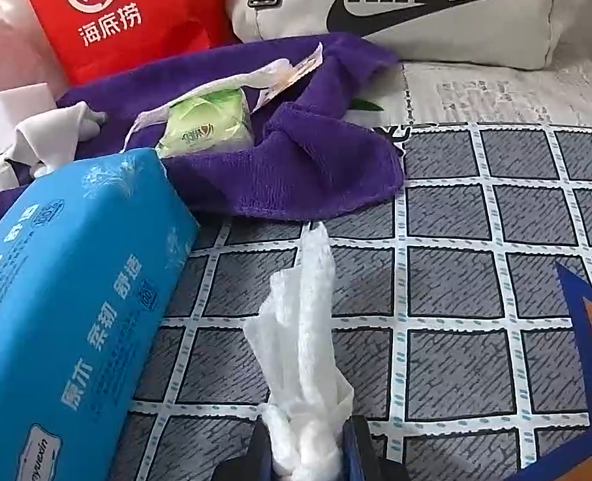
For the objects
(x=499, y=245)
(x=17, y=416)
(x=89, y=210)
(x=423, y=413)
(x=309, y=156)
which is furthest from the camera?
(x=309, y=156)

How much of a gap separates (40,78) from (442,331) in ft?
1.843

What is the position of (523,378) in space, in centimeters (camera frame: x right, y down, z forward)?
(7.6, 4.3, 11.3)

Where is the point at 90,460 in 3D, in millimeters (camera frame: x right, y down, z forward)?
(-72, 71, 109)

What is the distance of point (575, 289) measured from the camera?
0.438ft

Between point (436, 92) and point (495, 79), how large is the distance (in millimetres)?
61

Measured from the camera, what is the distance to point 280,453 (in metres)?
0.095

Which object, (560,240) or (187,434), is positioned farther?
(560,240)

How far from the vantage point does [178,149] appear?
8.73 inches

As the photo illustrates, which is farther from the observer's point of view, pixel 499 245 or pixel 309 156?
pixel 309 156

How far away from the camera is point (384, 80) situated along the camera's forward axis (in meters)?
0.300

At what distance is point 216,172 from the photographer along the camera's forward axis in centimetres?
17.8

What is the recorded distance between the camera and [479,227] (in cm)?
16.4

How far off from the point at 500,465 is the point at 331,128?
0.155 metres

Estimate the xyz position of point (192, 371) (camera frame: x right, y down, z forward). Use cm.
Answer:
(-4.0, 4.9, 14.4)

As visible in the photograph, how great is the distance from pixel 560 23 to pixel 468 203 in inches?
11.24

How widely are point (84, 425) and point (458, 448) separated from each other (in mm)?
122

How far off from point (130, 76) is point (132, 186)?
0.295 meters

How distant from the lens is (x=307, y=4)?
1.021 feet

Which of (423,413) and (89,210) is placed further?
(89,210)

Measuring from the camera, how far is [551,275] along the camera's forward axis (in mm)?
141

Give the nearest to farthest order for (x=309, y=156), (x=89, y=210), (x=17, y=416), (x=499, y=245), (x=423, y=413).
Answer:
(x=17, y=416), (x=423, y=413), (x=89, y=210), (x=499, y=245), (x=309, y=156)

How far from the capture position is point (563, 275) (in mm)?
139
